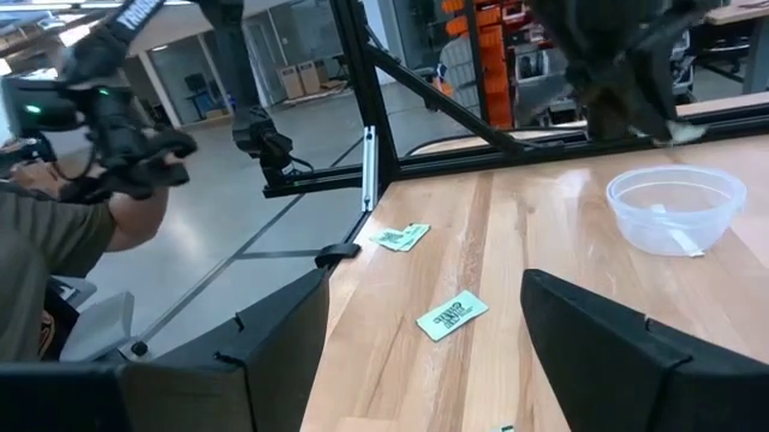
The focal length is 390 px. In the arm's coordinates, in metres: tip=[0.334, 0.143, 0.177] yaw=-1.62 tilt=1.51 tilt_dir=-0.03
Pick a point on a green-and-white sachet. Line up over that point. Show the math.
Green-and-white sachet: pixel (463, 307)
Going straight down, the gripper lands: below the image
Error right in the image ≈ 0.015 m
Error up in the image ≈ 0.208 m
Image right, in the arm's axes = (cos(yaw), sin(yaw)) = (cos(-1.62), sin(-1.62)) = (-0.049, -0.999)
Image up, in the arm's axes = (-sin(yaw), cos(yaw)) = (0.999, -0.049)
Move = error right × image right + error up × image up = 0.015 × (-0.049, -0.999) + 0.208 × (0.999, -0.049) = (0.207, -0.025) m
Target = tip + move = (0.334, 0.143) + (0.207, -0.025) = (0.541, 0.118) m
Length of the move = √(0.207² + (-0.025)²) = 0.209 m
Lined up to begin with (within 0.02 m)? 0.209 ≥ 0.02, so no
